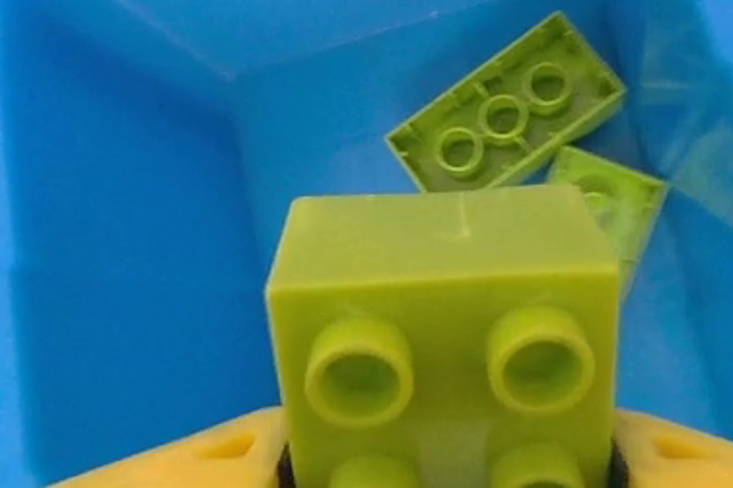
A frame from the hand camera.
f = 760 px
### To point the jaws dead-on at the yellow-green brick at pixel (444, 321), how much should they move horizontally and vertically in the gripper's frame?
left 1 millimeter, up 29 millimeters

